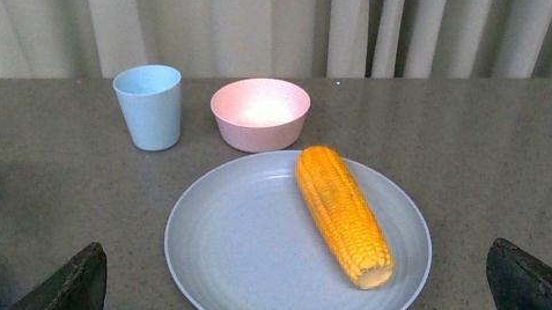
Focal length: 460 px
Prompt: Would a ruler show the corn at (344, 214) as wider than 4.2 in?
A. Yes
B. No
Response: B

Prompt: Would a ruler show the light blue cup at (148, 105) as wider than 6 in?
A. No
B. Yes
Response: A

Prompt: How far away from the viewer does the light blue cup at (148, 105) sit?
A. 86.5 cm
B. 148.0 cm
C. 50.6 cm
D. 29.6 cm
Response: C

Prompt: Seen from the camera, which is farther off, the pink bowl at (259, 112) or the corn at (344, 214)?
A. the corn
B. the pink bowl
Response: B

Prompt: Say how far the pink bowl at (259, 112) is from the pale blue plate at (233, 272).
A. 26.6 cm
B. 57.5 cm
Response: A

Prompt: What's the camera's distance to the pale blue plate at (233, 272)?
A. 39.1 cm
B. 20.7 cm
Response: A

